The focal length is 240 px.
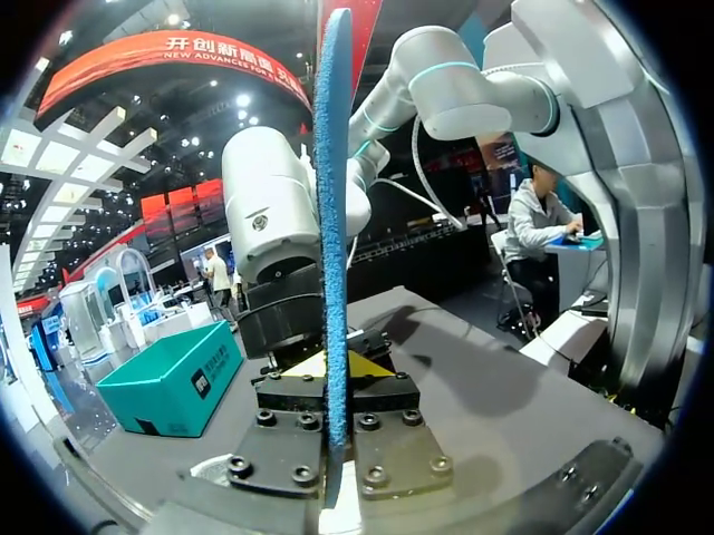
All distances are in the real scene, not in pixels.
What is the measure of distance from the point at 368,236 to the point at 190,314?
3900 millimetres

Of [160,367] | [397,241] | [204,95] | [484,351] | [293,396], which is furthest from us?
[204,95]

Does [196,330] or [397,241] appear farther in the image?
[397,241]

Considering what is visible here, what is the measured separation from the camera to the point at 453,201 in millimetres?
2370

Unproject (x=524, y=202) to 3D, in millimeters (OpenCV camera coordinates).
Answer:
(987, -363, 1021)

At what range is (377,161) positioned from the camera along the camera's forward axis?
1.911ft

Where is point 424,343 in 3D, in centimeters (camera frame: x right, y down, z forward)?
(16.4, 16.8, 47.9)

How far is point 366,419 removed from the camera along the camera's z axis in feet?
0.217

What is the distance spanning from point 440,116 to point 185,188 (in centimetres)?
638.4

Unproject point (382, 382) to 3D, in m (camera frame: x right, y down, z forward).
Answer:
(0.012, 0.044, 0.081)

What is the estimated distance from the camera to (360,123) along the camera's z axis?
45.1 centimetres

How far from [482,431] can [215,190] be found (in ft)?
20.484

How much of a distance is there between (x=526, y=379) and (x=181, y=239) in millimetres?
6328

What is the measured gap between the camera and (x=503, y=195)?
4.432 metres

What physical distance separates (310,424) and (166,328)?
508.7cm

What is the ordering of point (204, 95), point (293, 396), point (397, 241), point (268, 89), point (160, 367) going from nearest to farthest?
1. point (293, 396)
2. point (160, 367)
3. point (397, 241)
4. point (204, 95)
5. point (268, 89)

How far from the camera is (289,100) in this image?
412.6 centimetres

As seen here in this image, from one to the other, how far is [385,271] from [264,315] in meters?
2.199

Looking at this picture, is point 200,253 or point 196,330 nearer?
point 196,330

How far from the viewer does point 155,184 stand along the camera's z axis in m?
4.352

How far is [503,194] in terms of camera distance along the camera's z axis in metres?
4.427

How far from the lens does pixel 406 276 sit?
2.338m

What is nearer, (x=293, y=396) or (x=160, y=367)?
(x=293, y=396)
